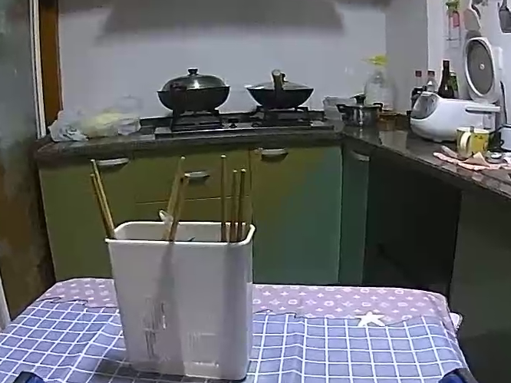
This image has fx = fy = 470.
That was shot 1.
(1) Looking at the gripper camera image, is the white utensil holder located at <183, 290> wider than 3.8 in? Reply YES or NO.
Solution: YES.
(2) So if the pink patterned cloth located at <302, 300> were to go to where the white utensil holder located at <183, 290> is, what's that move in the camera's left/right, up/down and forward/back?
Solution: Left 5.7 in; up 1.3 in; back 8.0 in.
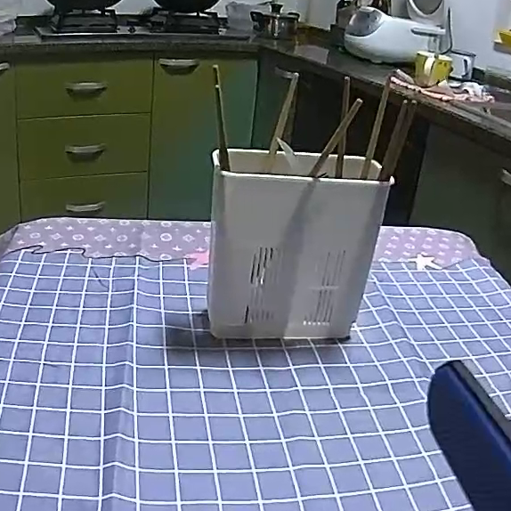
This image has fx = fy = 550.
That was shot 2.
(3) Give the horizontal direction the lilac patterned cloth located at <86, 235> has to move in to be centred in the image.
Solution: Right.
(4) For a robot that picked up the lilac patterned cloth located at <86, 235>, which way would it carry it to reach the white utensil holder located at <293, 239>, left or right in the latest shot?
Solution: Right.
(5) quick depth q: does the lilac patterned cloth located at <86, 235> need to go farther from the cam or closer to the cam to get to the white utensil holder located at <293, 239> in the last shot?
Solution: Closer.
